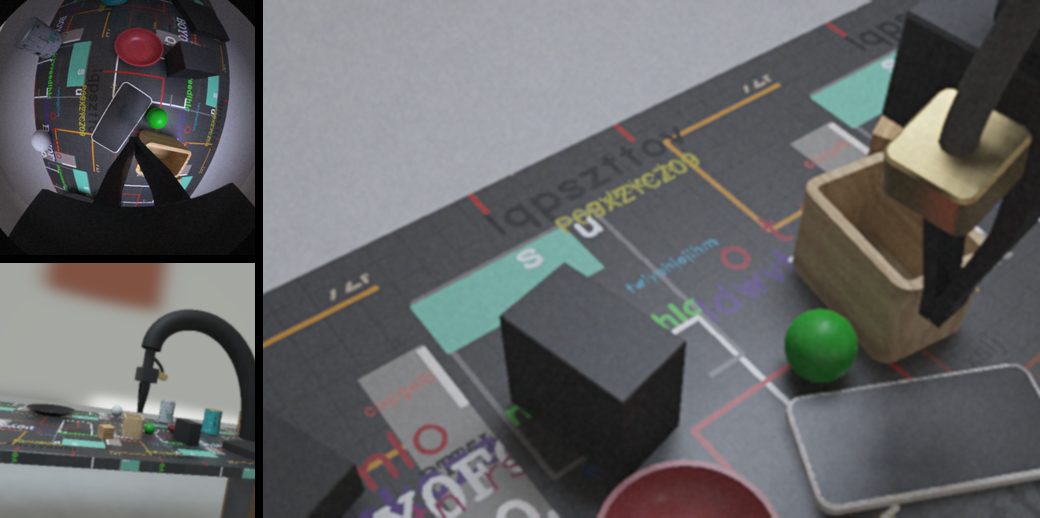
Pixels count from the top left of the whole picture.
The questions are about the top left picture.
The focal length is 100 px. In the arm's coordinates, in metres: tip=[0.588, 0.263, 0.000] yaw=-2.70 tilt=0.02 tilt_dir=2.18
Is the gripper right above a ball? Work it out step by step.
Ball: pixel (157, 118)
Going straight down, the gripper lands at: (132, 130)
Error right in the picture ≈ 0.040 m
Error up in the picture ≈ 0.034 m
Picture right, in the arm's axes = (cos(yaw), sin(yaw)) = (cos(-2.70), sin(-2.70)) = (-0.904, -0.427)
Picture up, in the arm's axes = (-sin(yaw), cos(yaw)) = (0.427, -0.904)
Move = error right × picture right + error up × picture up = 0.040 × (-0.904, -0.427) + 0.034 × (0.427, -0.904) = (-0.022, -0.048) m
Target = tip + move = (0.588, 0.263) + (-0.022, -0.048) = (0.566, 0.215) m
Distance to move = √((-0.022)² + (-0.048)²) = 0.053 m
Lined up (within 0.02 m)? 0.053 ≥ 0.02, so no
